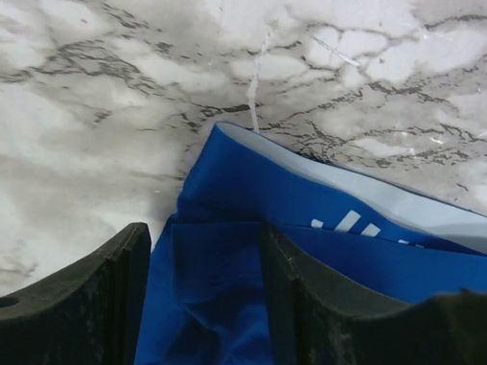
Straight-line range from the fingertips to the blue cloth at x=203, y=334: 0.056 meters.
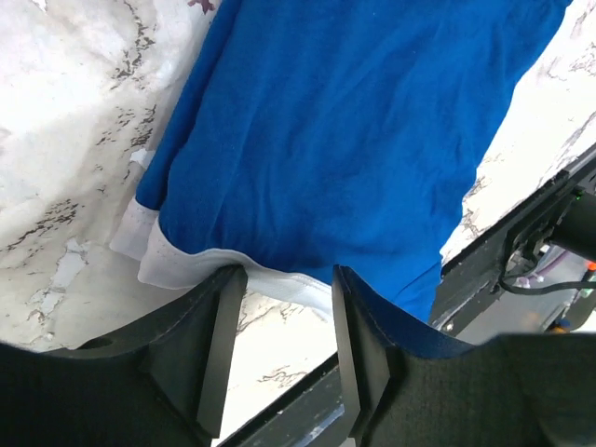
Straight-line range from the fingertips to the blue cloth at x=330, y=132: 0.059 meters.
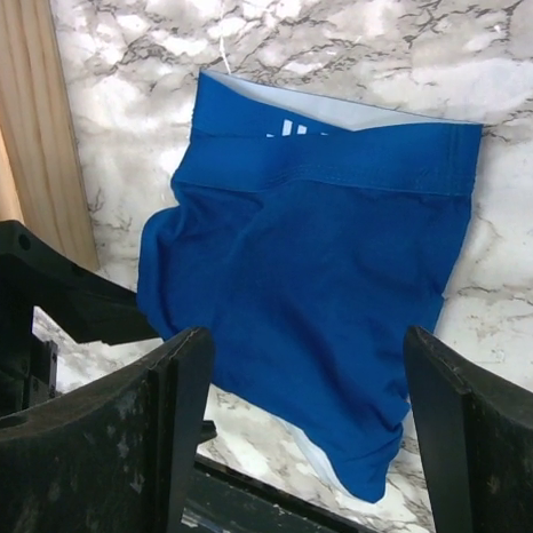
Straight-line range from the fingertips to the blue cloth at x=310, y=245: 0.073 meters.
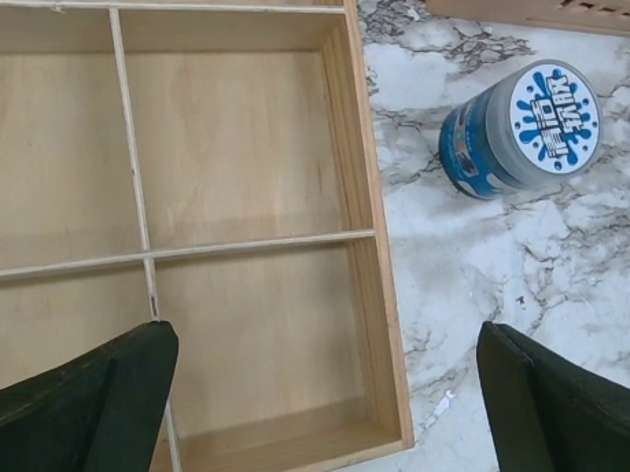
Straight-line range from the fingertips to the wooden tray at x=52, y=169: 0.188 meters.
